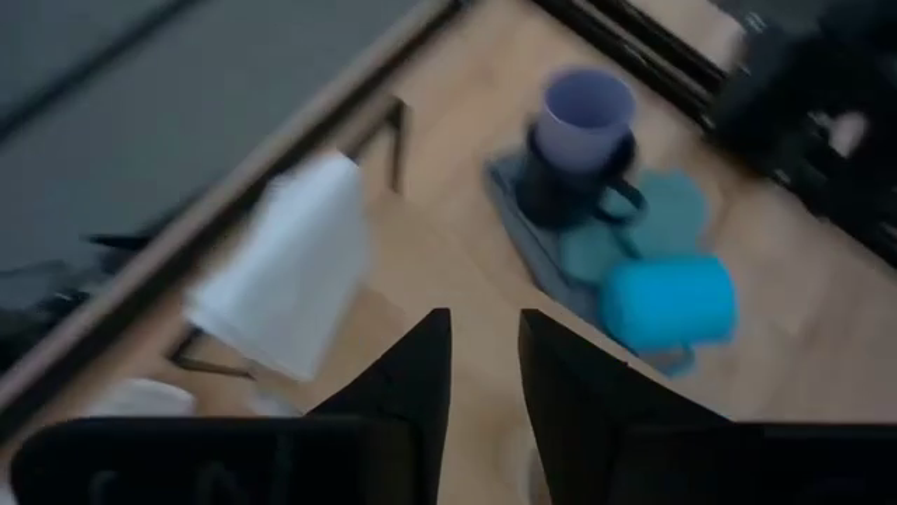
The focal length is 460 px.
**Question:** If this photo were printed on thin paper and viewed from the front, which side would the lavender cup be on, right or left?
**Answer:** Right

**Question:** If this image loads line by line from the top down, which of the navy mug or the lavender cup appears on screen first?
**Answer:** The lavender cup

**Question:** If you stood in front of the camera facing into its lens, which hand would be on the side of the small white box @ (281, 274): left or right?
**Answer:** Right

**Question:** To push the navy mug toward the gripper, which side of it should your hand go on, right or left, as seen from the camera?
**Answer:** Right

